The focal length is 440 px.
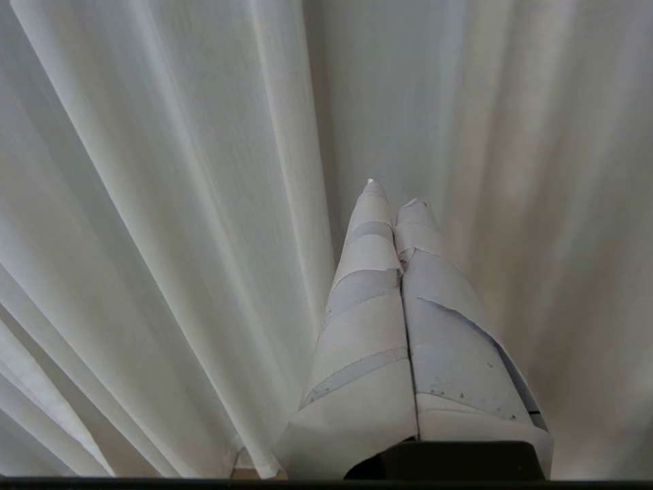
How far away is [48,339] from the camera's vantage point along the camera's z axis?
608mm

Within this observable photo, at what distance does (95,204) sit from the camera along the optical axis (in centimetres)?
54.4

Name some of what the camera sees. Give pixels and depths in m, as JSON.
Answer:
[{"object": "curtains", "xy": [122, 205], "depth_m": 0.537}]

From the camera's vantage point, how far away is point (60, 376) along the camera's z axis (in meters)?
0.656

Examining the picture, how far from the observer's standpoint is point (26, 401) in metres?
0.690

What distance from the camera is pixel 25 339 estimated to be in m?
0.603
